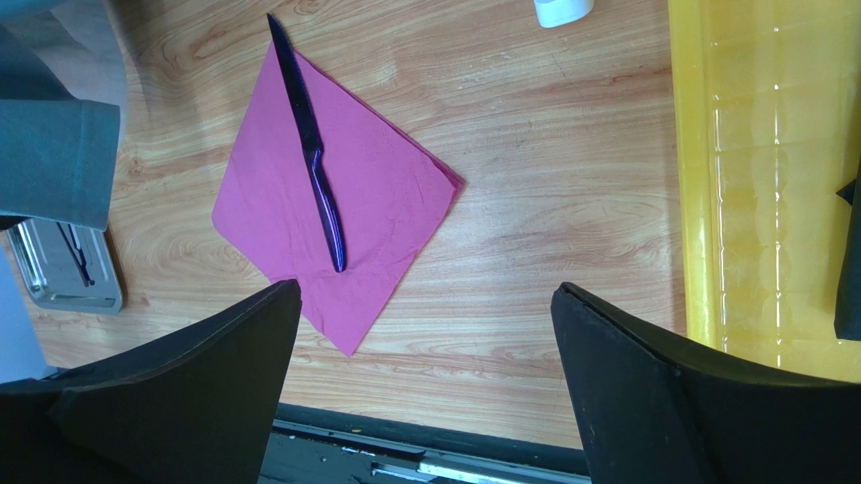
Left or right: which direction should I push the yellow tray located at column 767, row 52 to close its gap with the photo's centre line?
left
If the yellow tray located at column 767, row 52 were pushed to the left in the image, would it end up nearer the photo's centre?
yes
